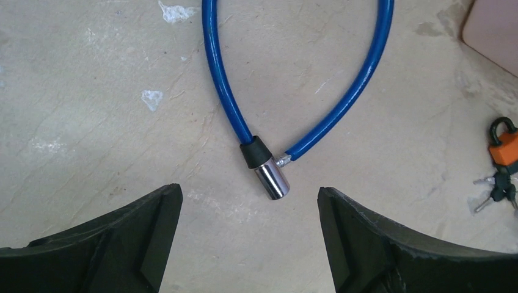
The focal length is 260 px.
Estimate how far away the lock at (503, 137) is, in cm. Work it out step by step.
Physical size ≈ 7.1 cm
Opposite edges: (503, 116), (503, 172)
Size in pixels = 172 − 116 = 56 px
Distance = focal length × physical size ÷ size in pixels = 260 × 7.1 ÷ 56 = 33.0 cm
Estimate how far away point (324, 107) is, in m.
0.258
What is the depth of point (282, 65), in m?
0.238
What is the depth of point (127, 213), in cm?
9.7
